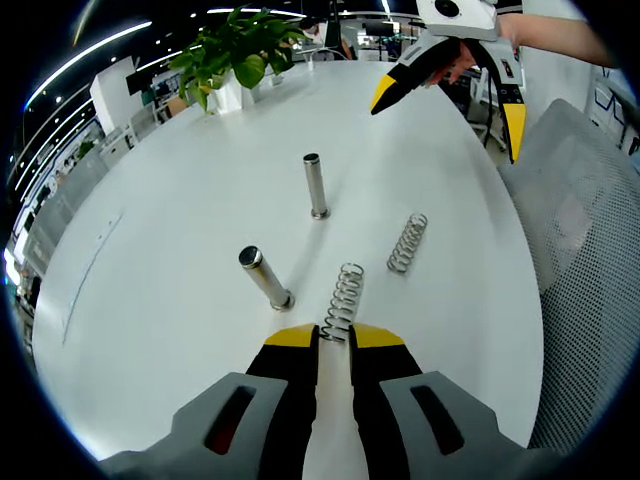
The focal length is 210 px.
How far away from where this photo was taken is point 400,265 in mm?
147

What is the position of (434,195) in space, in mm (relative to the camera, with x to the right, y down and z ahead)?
(108, -39, 193)

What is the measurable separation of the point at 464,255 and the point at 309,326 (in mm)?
132

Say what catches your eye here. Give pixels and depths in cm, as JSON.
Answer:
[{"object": "loose spring", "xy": [407, 243], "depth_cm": 15.2}]

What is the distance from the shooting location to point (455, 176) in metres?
0.211

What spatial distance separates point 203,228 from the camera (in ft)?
0.633

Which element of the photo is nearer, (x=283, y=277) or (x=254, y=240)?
(x=283, y=277)

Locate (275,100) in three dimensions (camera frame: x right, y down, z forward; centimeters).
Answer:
(-14.1, -35.9, 47.7)

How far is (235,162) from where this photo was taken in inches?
10.65

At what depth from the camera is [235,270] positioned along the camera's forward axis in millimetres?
159

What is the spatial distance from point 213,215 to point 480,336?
0.867ft

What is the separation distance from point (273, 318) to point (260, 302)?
16 mm

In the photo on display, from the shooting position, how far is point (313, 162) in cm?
14.2

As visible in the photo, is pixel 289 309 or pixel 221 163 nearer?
pixel 289 309

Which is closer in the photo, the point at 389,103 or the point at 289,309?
the point at 289,309

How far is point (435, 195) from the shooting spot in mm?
193

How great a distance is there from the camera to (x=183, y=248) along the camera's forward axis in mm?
179

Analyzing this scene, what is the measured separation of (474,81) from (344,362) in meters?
2.817
